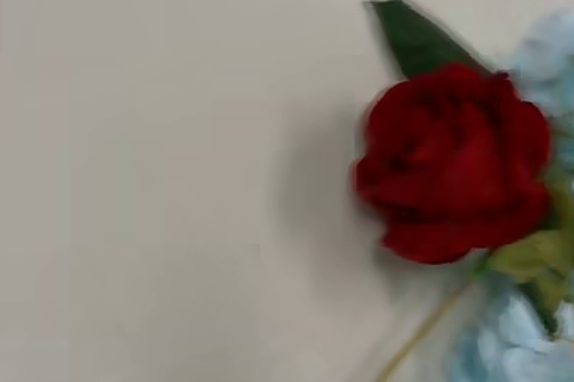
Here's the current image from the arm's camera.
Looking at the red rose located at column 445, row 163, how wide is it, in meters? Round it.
0.08 m
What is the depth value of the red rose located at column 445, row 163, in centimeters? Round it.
21 cm
